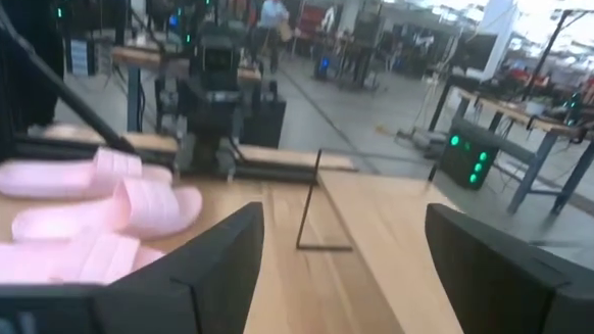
The point at (409,319) sits 0.9ft from the camera.
The photo places the point at (567,117) at a depth of 9.9ft.
In camera coordinates, the point at (26,95) has a depth of 2.0ft.
The point at (467,112) is at a depth of 12.8ft.
Along the camera's viewing axis, the point at (592,253) is 8.5ft out.
